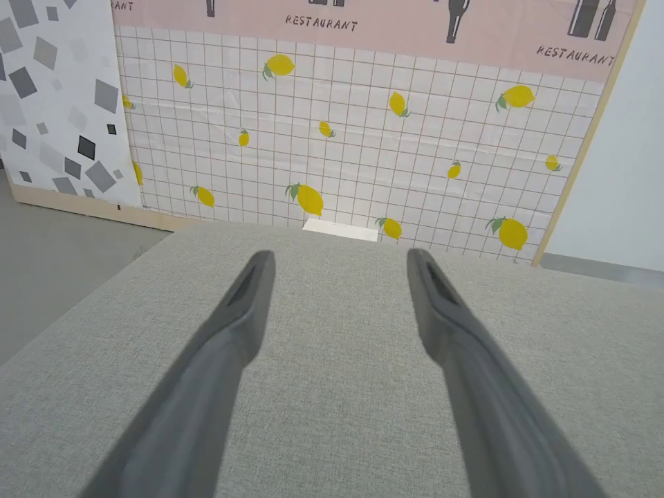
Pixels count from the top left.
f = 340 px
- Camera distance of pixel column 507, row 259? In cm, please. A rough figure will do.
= 100
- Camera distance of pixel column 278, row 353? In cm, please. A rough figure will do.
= 30
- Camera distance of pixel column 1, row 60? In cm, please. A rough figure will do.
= 94
